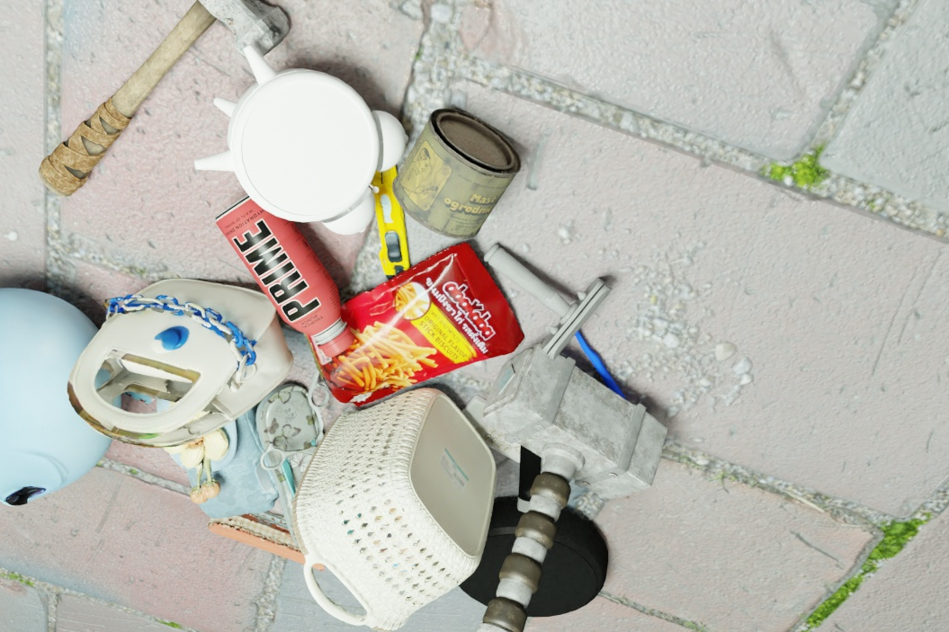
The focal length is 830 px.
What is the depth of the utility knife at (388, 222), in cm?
79.8
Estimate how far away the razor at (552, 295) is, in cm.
79.7
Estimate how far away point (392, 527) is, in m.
1.04
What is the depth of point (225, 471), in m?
0.90
